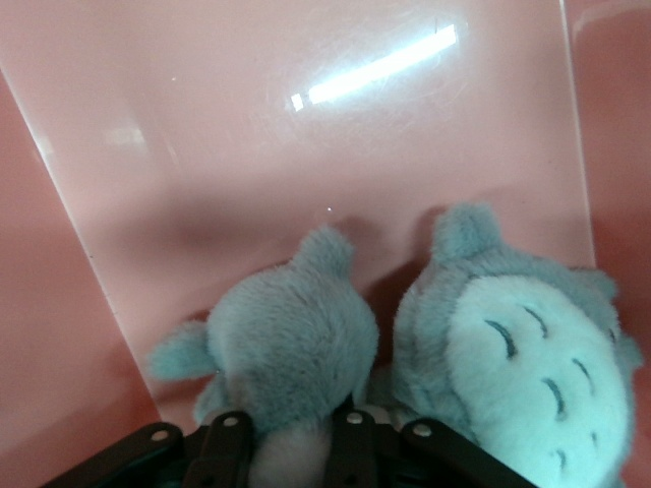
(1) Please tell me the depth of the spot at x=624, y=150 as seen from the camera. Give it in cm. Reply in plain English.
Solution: The spot at x=624, y=150 lies at roughly 13.8 cm from the camera.
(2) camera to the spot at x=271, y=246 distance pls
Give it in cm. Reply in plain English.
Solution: In this image, the depth of the spot at x=271, y=246 is roughly 17.3 cm.
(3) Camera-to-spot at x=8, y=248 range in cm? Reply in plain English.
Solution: By my estimate, the spot at x=8, y=248 is 14.4 cm from the camera.
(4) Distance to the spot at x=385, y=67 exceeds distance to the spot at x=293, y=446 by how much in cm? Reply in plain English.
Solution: The extra depth of the spot at x=385, y=67 over the spot at x=293, y=446 is 4.6 cm.
